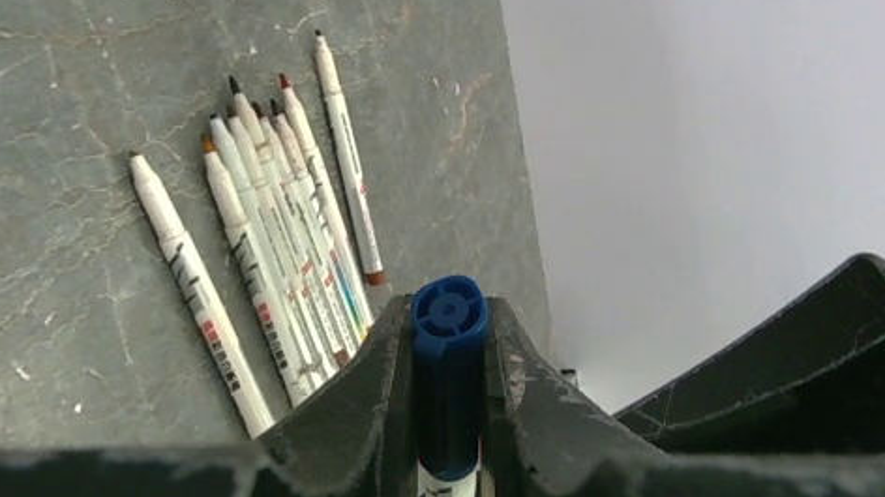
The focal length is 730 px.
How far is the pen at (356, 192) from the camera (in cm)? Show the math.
Physical size: about 13.0 cm
Edge pixels: (319, 30), (377, 284)
Size in pixels = sqrt((377 - 319)^2 + (284 - 30)^2) = 261 px
Distance = focal length * physical size / size in pixels = 730 * 13.0 / 261 = 36.4 cm
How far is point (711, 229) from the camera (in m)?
0.74
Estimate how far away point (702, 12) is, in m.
0.71
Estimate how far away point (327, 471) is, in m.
0.07
